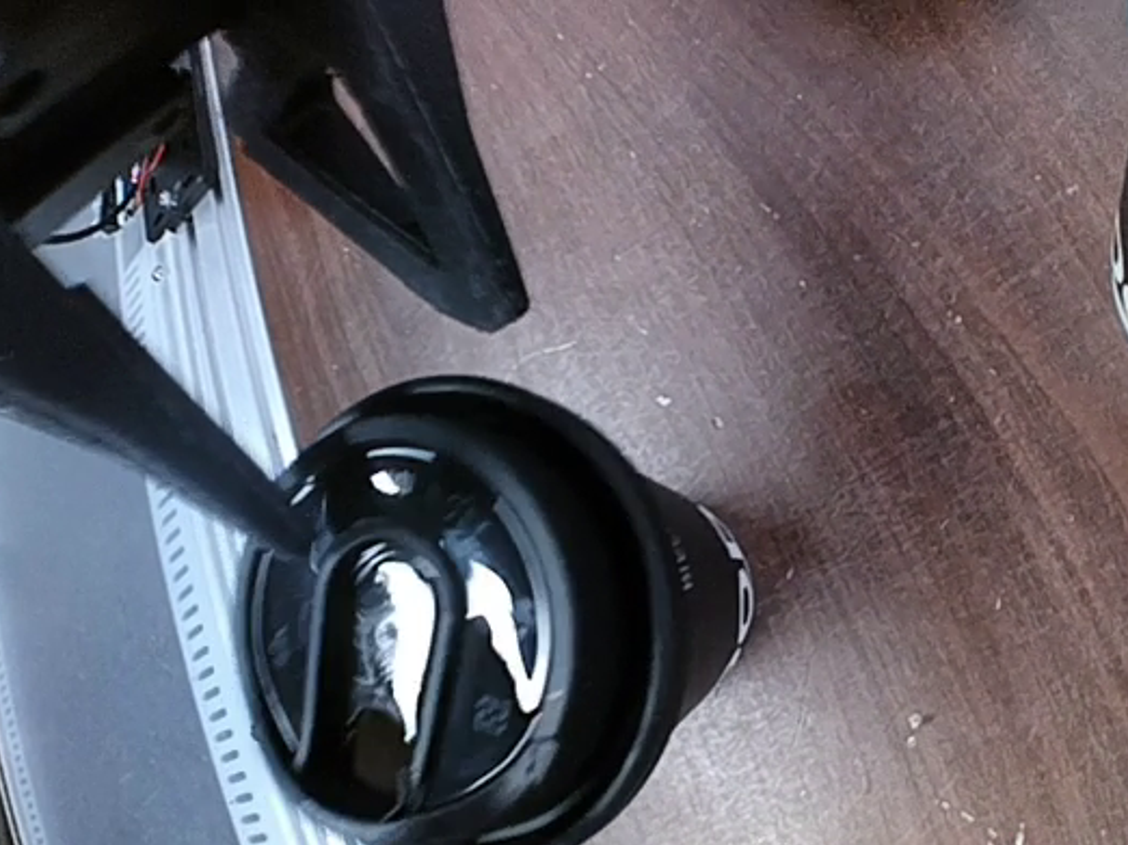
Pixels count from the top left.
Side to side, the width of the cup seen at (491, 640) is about 6.7 cm.
